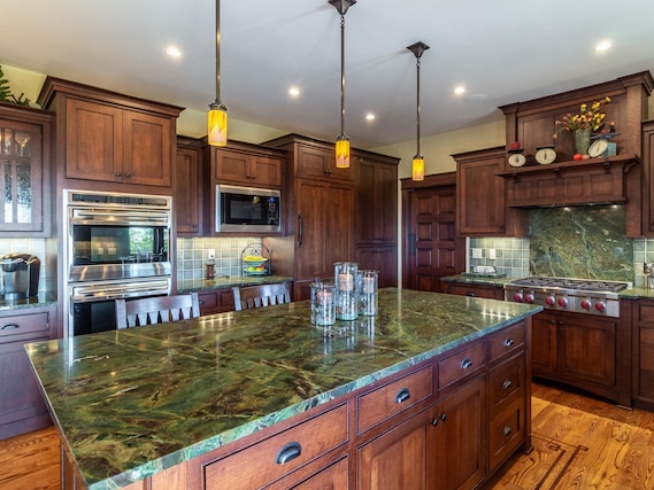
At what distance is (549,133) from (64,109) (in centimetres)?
420

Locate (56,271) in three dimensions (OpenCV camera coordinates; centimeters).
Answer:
(-205, 20, 299)

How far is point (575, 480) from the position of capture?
84.3 inches

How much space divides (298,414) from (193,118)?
395cm

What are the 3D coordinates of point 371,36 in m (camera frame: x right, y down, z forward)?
(0.31, -1.46, 2.65)

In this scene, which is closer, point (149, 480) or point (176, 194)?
point (149, 480)

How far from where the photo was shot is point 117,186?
3.17m

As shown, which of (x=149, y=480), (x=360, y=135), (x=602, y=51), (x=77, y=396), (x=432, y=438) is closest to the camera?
(x=149, y=480)

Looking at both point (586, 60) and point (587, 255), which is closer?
point (586, 60)

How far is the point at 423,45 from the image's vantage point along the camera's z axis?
2739mm

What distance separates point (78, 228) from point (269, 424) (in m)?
2.72

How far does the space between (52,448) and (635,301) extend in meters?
4.40

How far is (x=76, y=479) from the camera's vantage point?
3.47 feet

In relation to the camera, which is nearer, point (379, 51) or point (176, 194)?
point (379, 51)

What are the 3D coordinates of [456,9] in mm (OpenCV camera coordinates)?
(802, -1452, 2332)

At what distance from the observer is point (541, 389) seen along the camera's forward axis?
3419 millimetres

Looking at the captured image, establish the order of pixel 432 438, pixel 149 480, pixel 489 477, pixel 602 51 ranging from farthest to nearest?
pixel 602 51
pixel 489 477
pixel 432 438
pixel 149 480

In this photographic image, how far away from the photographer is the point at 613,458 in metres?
2.35

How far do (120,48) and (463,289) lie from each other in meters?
3.73

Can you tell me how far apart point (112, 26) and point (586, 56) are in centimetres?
342

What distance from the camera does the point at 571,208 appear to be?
386 centimetres

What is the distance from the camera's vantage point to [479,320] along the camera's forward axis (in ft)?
6.46

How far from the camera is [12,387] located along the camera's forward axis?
2765mm
